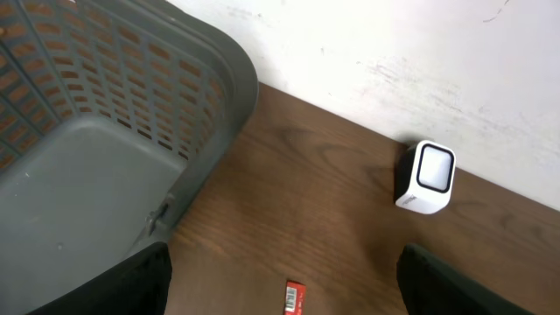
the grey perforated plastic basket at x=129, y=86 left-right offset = left: 8 inches
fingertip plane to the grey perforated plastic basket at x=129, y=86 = 12 inches
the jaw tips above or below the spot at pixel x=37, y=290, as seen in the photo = above
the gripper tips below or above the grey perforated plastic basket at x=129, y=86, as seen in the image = below
